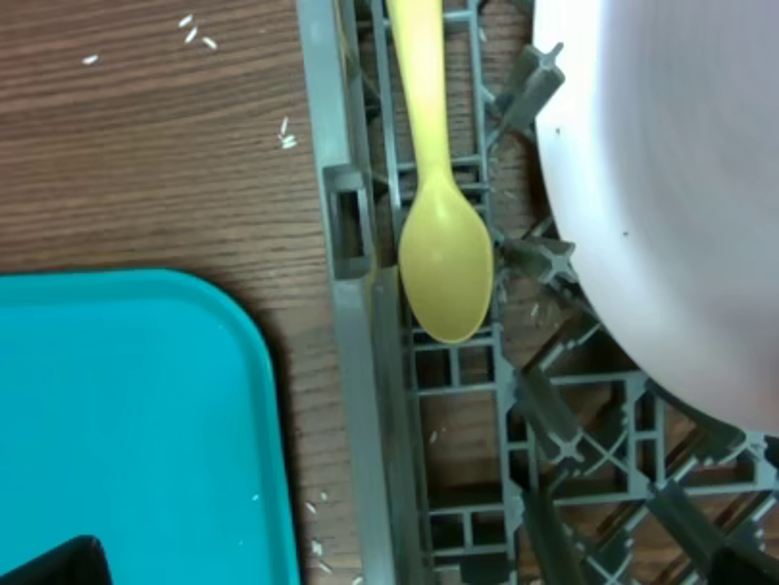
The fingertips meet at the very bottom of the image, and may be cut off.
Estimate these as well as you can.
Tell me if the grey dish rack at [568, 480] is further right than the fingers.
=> yes
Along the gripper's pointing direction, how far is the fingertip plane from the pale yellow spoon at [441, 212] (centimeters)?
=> approximately 14.3 cm
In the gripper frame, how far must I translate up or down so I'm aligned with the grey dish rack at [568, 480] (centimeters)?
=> down by 9.2 cm
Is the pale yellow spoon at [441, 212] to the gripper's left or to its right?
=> right
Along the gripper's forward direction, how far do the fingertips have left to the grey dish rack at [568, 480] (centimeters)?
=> approximately 14.7 cm
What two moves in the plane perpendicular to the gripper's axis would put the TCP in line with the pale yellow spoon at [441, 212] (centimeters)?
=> right by 1.1 cm, then up by 2.3 cm
